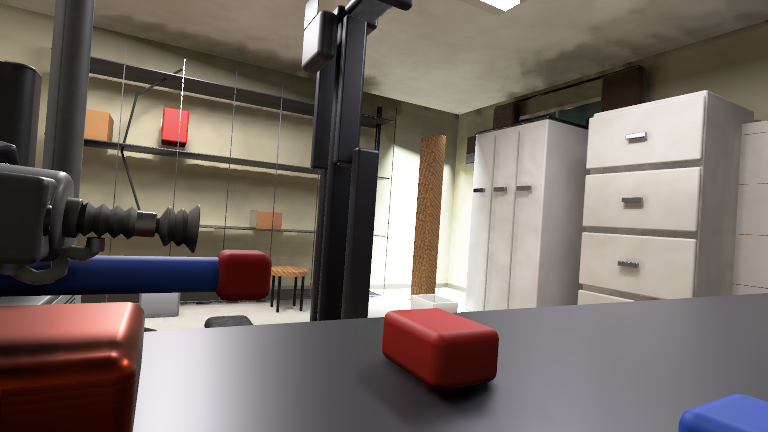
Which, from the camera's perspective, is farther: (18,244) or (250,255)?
(250,255)

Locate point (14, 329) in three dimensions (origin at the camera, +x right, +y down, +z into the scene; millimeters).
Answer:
(-174, 53, 189)

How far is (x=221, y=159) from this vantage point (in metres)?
4.689

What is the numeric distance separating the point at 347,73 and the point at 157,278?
7.858ft

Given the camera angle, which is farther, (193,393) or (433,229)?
(433,229)

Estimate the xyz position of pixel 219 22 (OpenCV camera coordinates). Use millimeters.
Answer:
(-1706, -2007, 4163)

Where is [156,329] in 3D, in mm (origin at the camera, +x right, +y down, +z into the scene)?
(-1953, 974, 3445)

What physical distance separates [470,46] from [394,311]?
14.787 feet

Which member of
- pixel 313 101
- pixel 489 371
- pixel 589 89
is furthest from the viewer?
pixel 313 101

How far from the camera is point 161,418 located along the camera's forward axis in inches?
8.41

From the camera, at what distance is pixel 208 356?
0.308m

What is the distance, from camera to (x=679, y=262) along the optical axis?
2993 millimetres

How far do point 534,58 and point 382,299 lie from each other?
3500 millimetres

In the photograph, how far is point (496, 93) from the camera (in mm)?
5749

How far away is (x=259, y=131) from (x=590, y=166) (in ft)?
13.053

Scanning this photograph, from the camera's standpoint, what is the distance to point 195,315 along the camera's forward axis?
3981 mm

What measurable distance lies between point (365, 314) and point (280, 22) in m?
3.174

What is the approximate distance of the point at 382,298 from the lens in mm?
5528

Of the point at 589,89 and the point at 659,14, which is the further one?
the point at 589,89

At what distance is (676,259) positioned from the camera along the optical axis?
3.012m

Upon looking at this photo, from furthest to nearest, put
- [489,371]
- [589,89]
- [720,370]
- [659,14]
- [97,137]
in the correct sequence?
[589,89] → [97,137] → [659,14] → [720,370] → [489,371]

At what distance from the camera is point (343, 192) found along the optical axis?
104.62 inches

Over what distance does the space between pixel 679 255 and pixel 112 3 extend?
5.485 m
